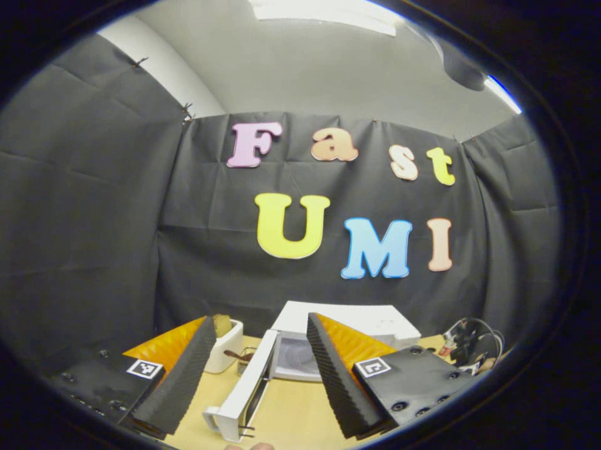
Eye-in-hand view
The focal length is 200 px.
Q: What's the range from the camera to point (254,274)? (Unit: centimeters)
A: approximately 86.6 centimeters
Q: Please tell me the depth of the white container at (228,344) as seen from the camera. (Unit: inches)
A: approximately 20.3 inches
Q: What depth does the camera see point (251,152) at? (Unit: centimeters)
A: approximately 104.1 centimeters
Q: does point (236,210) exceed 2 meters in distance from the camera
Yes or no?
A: no
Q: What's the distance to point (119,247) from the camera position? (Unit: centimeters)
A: approximately 57.8 centimeters
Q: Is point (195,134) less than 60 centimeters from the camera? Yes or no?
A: no
